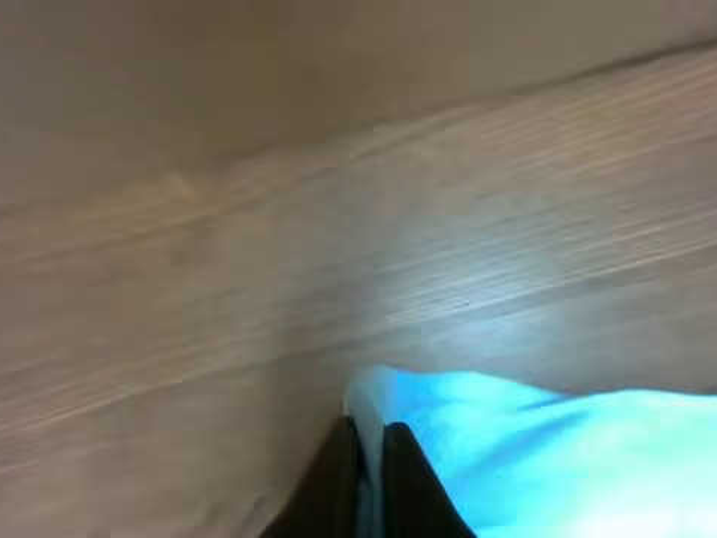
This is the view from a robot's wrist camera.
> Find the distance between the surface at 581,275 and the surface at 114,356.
0.347 meters
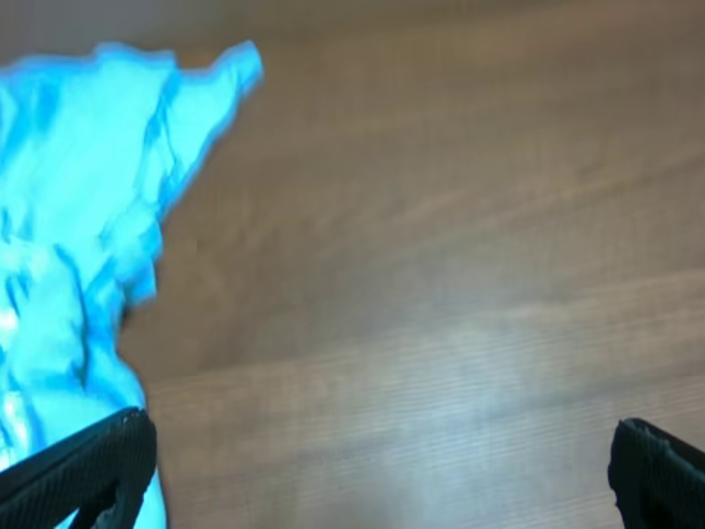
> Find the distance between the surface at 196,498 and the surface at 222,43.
0.458 meters
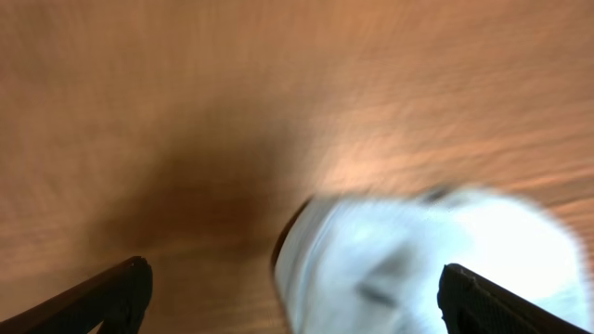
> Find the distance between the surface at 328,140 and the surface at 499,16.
0.104 meters
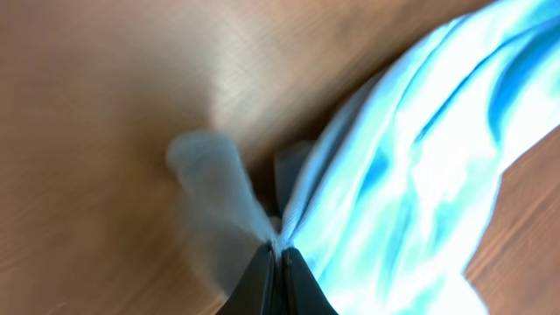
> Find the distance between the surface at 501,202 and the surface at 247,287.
0.345 meters
